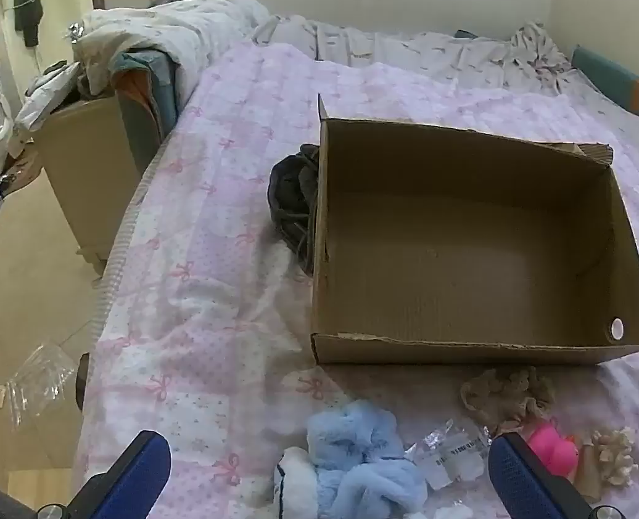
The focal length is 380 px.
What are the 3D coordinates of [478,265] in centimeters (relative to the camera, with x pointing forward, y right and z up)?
(34.7, 15.4, -0.2)

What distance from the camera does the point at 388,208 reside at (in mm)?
377

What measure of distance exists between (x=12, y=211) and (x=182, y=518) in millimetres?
2069

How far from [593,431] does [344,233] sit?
0.292m

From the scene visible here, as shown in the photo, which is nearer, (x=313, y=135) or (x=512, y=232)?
(x=512, y=232)

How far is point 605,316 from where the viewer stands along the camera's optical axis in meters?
0.286

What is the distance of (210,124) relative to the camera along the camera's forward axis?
548 millimetres

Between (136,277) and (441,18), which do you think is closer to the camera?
(136,277)

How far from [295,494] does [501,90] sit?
110.0 cm

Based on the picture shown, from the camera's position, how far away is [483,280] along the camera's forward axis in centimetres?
33.9

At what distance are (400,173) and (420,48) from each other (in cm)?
105.0

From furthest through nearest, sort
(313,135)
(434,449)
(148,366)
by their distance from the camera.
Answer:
(313,135) → (148,366) → (434,449)

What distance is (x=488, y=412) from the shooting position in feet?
0.821

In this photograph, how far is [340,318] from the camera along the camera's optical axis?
1.067ft

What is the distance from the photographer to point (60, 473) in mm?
486

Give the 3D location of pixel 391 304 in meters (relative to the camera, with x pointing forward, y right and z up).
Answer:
(0.330, 0.064, -0.039)

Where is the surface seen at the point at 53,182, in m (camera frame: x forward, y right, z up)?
(0.810, -0.691, 0.233)

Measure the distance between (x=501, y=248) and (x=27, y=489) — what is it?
84.8 centimetres

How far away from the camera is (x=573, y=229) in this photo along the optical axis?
349 mm

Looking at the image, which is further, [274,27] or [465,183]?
[274,27]

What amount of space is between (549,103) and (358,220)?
2.944 feet

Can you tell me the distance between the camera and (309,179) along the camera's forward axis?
0.401 metres

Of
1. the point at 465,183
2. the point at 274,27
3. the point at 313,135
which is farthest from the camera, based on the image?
the point at 274,27
